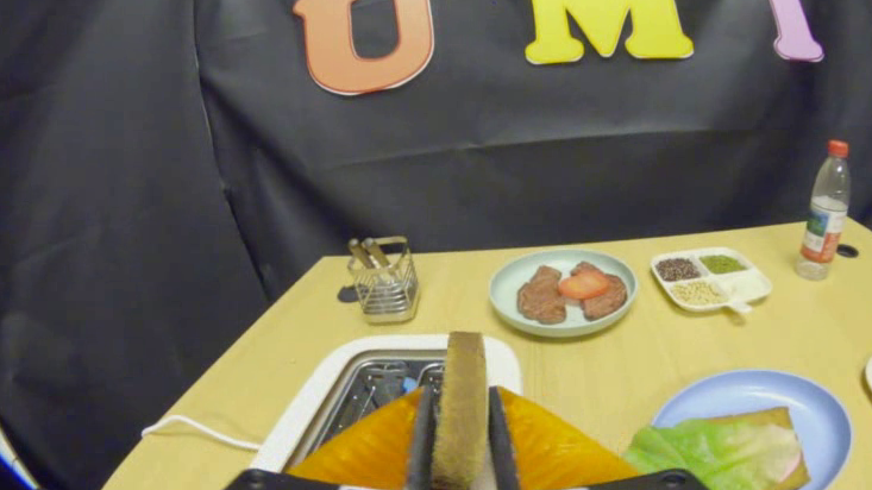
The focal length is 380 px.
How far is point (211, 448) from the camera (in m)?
0.251
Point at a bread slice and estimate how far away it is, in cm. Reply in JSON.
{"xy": [748, 419], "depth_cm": 21.4}
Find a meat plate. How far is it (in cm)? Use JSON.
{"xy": [558, 258], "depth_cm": 60.1}
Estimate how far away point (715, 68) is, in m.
0.632
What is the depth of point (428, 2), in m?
0.660
